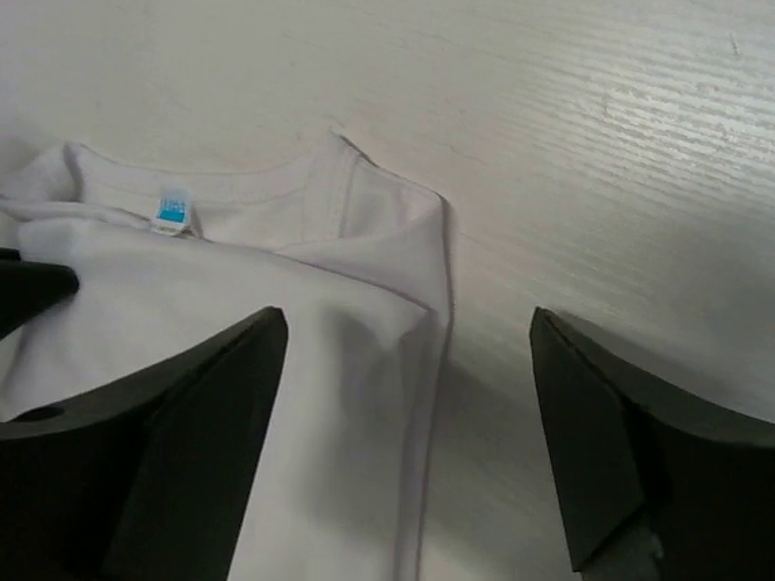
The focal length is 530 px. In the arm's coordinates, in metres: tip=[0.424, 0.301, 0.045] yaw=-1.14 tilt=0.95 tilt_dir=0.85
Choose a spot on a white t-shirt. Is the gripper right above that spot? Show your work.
White t-shirt: at (325, 238)
Where the gripper would land: (453, 310)
Error right in the picture ≈ -0.053 m
Error up in the picture ≈ 0.023 m
Picture right, in the arm's axes = (cos(yaw), sin(yaw)) = (cos(-1.14), sin(-1.14)) = (0.418, -0.909)
Picture up, in the arm's axes = (-sin(yaw), cos(yaw)) = (0.909, 0.418)
Move = error right × picture right + error up × picture up = -0.053 × (0.418, -0.909) + 0.023 × (0.909, 0.418) = (-0.001, 0.058) m
New position = tip + move = (0.424, 0.301) + (-0.001, 0.058) = (0.423, 0.359) m
Length of the move = √((-0.001)² + 0.058²) = 0.058 m
Lined up (within 0.02 m)? 0.058 ≥ 0.02, so no
